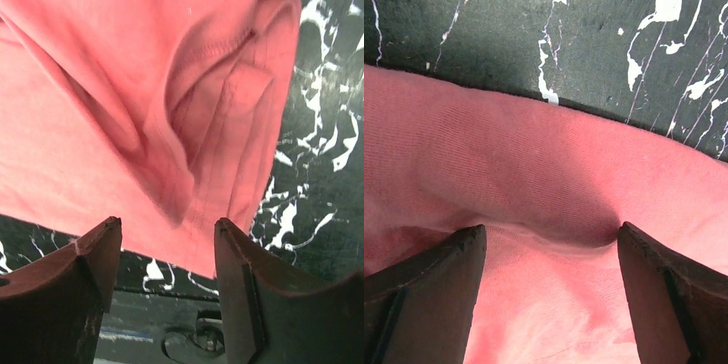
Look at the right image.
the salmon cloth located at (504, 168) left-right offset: Left by 1.6 cm
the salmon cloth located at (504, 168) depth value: 12.2 cm
